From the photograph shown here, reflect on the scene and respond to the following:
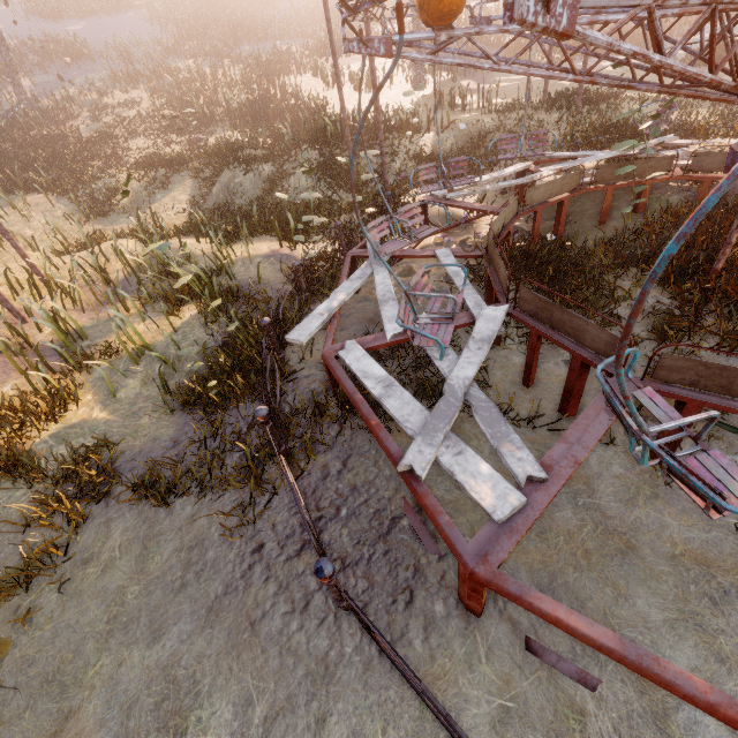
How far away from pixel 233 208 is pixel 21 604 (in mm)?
13814

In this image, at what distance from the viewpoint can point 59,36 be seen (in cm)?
3200

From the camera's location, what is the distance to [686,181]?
339 inches

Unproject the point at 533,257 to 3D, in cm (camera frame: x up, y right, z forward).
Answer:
(242, 357, 802)

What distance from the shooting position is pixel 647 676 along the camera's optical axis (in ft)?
7.24

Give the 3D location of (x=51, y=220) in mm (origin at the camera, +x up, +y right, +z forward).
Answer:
(5437, -11656, 13539)

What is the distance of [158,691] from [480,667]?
278cm

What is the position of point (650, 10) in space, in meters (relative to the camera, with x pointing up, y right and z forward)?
(2.07, 1.63, 2.13)

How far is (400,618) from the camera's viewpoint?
334 cm

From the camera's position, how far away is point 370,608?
3.45 metres

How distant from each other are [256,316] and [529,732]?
24.1 feet

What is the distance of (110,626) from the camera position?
3.67m

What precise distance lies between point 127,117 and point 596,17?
90.0ft

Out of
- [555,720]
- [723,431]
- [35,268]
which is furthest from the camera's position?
[35,268]

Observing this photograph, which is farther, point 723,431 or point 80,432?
point 80,432

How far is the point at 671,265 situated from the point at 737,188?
13.9 feet

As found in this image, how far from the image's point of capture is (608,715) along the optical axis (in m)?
2.73

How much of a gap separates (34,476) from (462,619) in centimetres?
591

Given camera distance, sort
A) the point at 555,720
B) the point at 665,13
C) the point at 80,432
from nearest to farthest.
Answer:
1. the point at 555,720
2. the point at 665,13
3. the point at 80,432

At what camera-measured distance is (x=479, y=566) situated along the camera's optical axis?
109 inches

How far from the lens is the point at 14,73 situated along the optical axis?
22.0 m

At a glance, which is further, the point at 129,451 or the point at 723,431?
the point at 129,451

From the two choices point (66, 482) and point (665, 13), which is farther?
point (66, 482)
